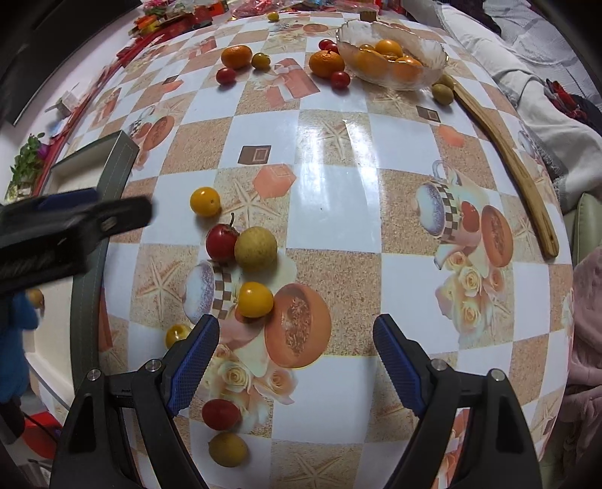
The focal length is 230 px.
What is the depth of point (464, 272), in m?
0.134
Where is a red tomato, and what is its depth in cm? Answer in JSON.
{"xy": [339, 80], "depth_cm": 17.4}
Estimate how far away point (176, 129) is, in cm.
19.4
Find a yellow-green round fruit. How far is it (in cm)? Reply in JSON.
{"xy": [256, 248], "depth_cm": 12.9}
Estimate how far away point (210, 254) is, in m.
0.141
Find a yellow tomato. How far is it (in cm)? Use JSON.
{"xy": [256, 299], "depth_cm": 12.9}
